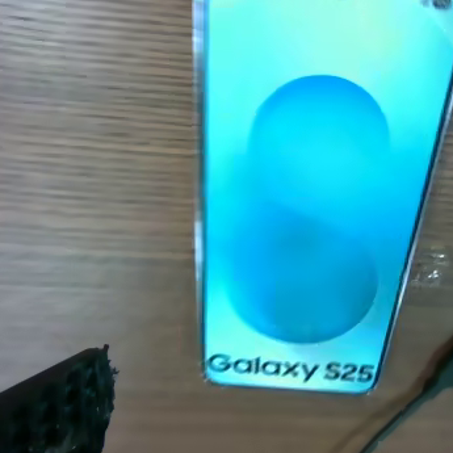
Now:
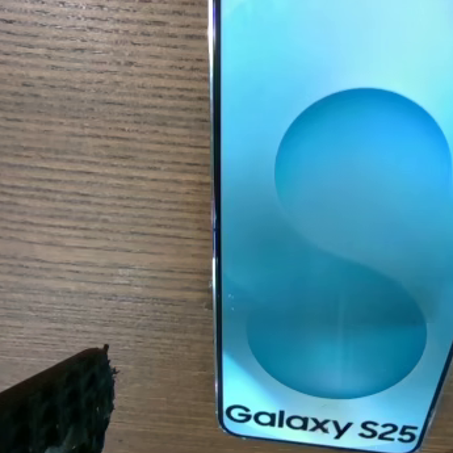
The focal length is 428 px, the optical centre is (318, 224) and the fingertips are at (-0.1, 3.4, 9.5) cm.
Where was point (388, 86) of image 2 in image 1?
[339, 73]
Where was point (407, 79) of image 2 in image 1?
[353, 68]
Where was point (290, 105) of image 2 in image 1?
[263, 88]
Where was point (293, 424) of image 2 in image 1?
[267, 370]
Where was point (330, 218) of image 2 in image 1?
[295, 181]
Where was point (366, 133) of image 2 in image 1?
[323, 110]
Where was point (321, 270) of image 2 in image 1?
[290, 230]
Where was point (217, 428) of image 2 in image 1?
[199, 378]
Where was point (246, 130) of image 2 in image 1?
[227, 108]
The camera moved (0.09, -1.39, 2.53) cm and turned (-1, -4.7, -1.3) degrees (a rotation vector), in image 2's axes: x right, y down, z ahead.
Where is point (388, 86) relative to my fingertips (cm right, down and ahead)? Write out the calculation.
In image 1: (339, 73)
Lens distortion: small
Without the rotation = (339, 73) rotated by (1, 4.7, 1.3) degrees = (378, 64)
Disparity in y = 64 − 86 = -22 px
Pixels from centre = 64 − 224 = -160 px
Depth = (focal length × move down − pixels from centre × move ahead) ÷ disparity = (428 × (-1.39) − (-160) × 2.53) ÷ (-22) = (-594.92 − (-404.8)) ÷ (-22) = -190.12 ÷ (-22) = 8.6 cm
Right of the camera = (x − centre x) × depth ÷ focal length = (388 − 318) × 8.6 ÷ 428 = 1.4 cm
Down from the camera = (y − centre y) × depth ÷ focal length = (86 − 224) × 8.6 ÷ 428 = -2.8 cm
From the fingertips = (right, down, depth) − fingertips = (1.4, -2.8, 8.6) − (-0.1, 3.4, 9.5) = (1.5, -6.2, -0.9) cm
Between the fingers? no
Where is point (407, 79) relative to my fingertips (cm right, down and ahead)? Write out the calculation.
In image 1: (353, 68)
Lens distortion: small
Without the rotation = (353, 68) rotated by (1, 4.7, 1.3) degrees = (393, 59)
Disparity in y = 59 − 79 = -20 px
Pixels from centre = 59 − 224 = -165 px
Depth = (focal length × move down − pixels from centre × move ahead) ÷ disparity = (428 × (-1.39) − (-165) × 2.53) ÷ (-20) = (-594.92 − (-417.45)) ÷ (-20) = -177.47 ÷ (-20) = 8.9 cm
Right of the camera = (x − centre x) × depth ÷ focal length = (407 − 318) × 8.9 ÷ 428 = 1.9 cm
Down from the camera = (y − centre y) × depth ÷ focal length = (79 − 224) × 8.9 ÷ 428 = -3.0 cm
From the fingertips = (right, down, depth) − fingertips = (1.9, -3.0, 8.9) − (-0.1, 3.4, 9.5) = (2.0, -6.4, -0.6) cm
Between the fingers? no
